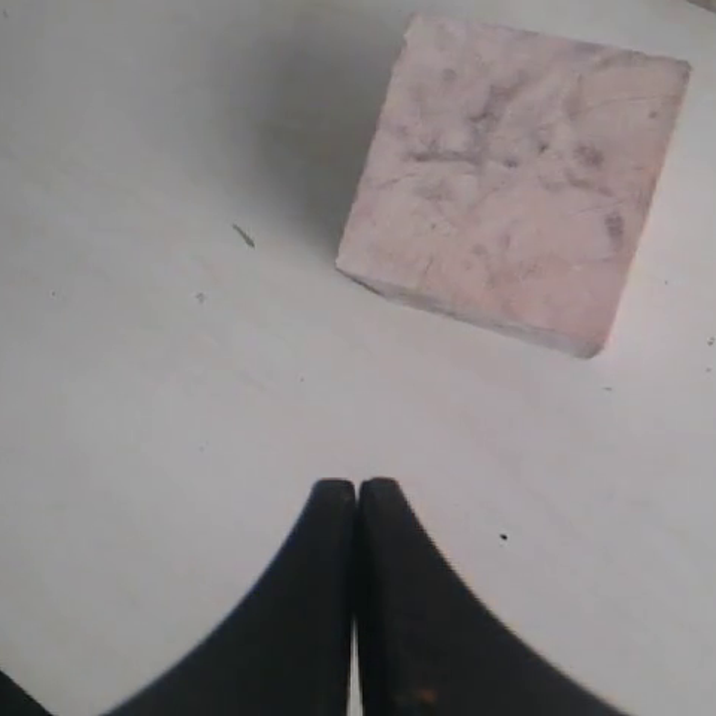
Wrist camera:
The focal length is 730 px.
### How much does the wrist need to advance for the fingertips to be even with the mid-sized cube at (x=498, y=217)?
About 0.097 meters

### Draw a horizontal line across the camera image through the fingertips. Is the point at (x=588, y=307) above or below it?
Above

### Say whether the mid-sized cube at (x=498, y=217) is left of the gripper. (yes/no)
No

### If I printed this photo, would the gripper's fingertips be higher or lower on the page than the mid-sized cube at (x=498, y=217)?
Lower

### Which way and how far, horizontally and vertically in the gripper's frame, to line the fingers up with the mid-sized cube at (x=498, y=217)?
Right: 0.041 meters, up: 0.031 meters

